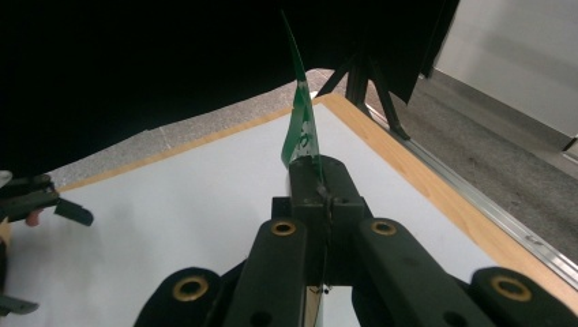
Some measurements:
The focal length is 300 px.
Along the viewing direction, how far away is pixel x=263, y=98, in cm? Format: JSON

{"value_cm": 171}

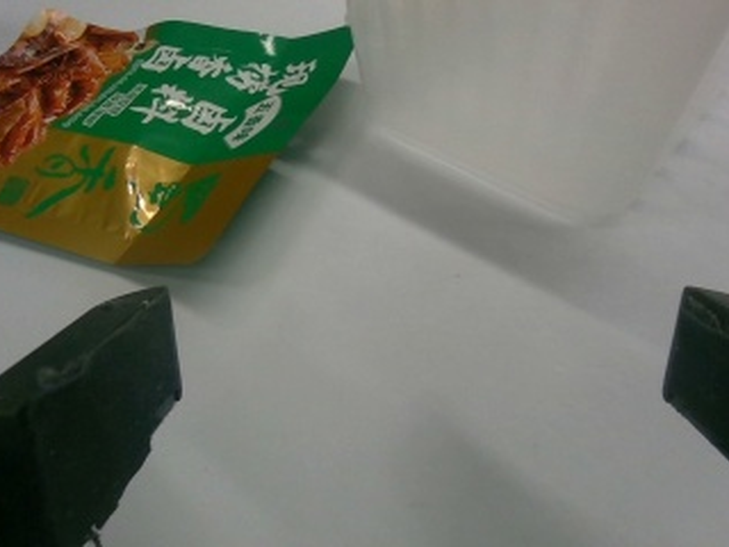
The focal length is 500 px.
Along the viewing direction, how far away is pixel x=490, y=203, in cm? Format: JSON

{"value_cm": 21}

